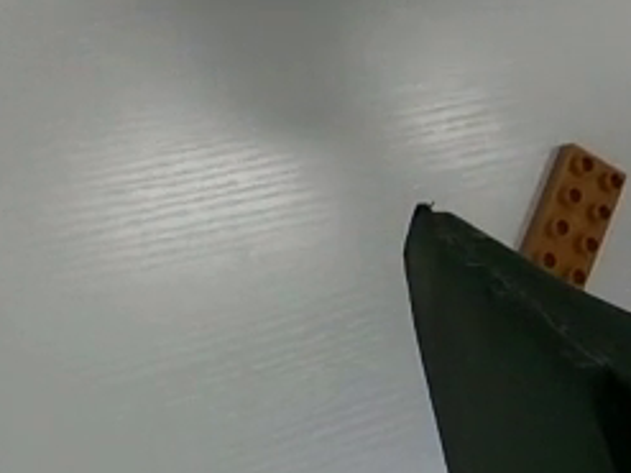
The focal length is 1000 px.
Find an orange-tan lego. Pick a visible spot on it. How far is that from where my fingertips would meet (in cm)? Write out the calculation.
Where the fingertips would meet: at (140, 233), depth ≈ 14.9 cm
Orange-tan lego: at (581, 190), depth ≈ 45.2 cm
Ahead = object depth - fingertip depth = 45.2 - 14.9 = 30.3 cm
Right of the fingertips ≈ 18.6 cm
Down from the fingertips ≈ 1.9 cm
Distance = √(ahead² + right² + down²) = √(30.3² + 18.6² + 1.9²) = 35.6 cm
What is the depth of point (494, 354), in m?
0.11
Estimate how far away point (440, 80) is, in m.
0.45
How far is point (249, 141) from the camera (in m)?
0.43
